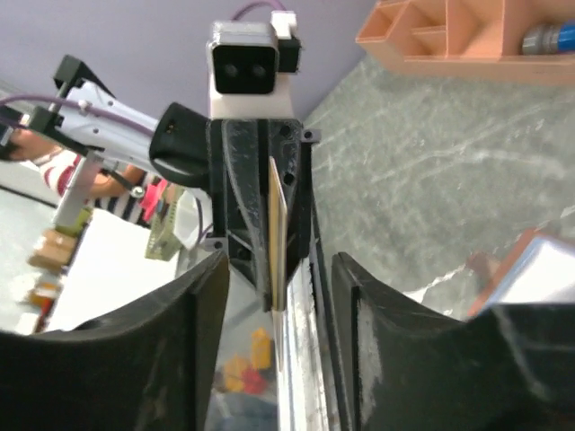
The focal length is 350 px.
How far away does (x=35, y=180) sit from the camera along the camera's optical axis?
299.4cm

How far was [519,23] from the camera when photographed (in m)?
0.371

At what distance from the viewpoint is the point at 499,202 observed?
0.360 meters

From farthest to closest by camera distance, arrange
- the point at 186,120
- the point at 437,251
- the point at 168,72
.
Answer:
the point at 168,72
the point at 437,251
the point at 186,120

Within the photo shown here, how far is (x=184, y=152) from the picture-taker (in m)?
0.301

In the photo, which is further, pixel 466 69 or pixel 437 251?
pixel 466 69

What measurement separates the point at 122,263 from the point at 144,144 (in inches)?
98.32

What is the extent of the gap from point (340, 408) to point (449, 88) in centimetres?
43.9

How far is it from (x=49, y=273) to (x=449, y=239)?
10.583 ft

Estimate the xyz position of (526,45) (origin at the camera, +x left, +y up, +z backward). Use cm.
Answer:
(-24.8, 17.9, -37.3)

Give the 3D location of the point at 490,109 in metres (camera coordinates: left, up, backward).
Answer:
(-0.234, 0.124, -0.416)

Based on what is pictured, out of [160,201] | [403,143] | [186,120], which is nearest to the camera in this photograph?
[186,120]

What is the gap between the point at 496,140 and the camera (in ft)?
1.291

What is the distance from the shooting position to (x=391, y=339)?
69 millimetres

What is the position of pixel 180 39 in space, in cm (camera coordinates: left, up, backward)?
(22.3, 33.8, -68.5)

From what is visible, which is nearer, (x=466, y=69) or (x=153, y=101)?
(x=466, y=69)

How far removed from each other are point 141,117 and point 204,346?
34.4cm

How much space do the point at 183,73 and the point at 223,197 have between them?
0.595m

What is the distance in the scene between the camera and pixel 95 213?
2885 millimetres

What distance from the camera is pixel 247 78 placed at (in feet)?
0.767

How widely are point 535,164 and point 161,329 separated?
0.390 m

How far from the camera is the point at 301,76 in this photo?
2.501 feet

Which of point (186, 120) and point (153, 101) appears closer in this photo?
point (186, 120)
